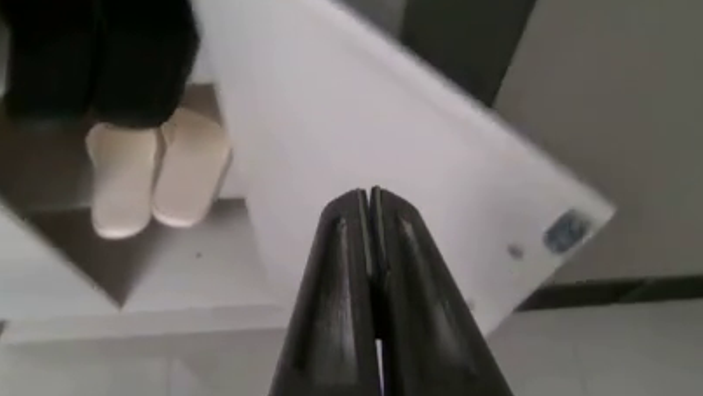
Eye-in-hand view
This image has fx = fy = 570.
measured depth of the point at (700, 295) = 1.16 m
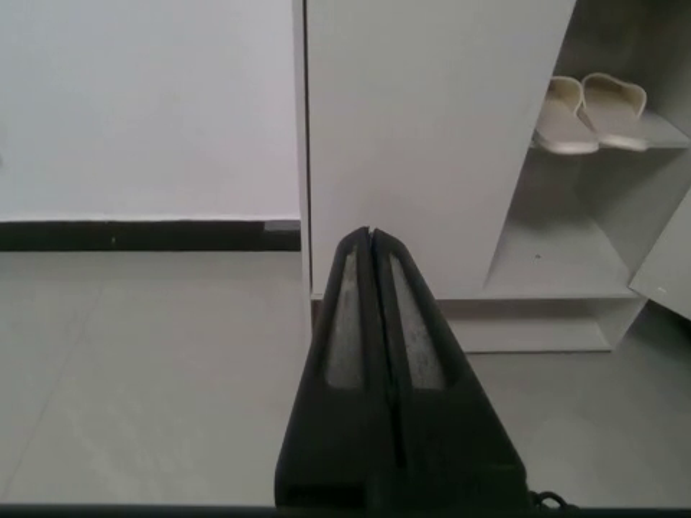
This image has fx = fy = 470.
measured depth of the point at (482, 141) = 0.60 m
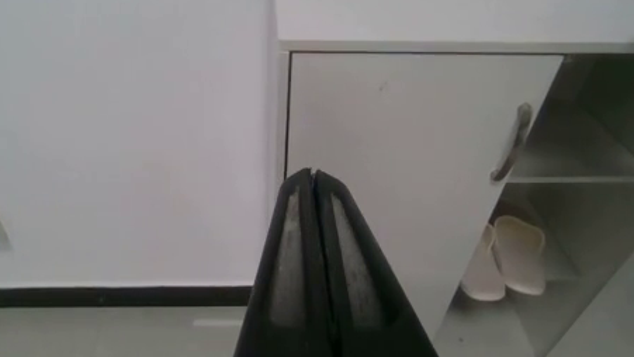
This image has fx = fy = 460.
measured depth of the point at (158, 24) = 0.75 m
